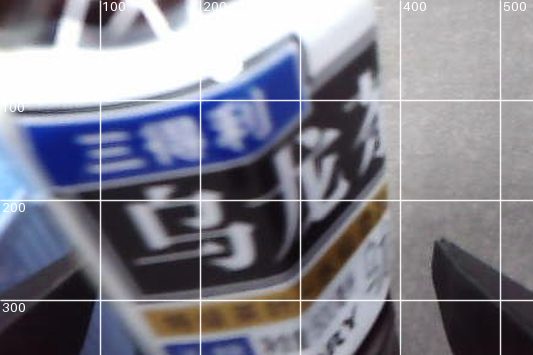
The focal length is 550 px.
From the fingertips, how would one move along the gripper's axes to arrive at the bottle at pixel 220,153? 1cm left, 5cm up, 5cm back
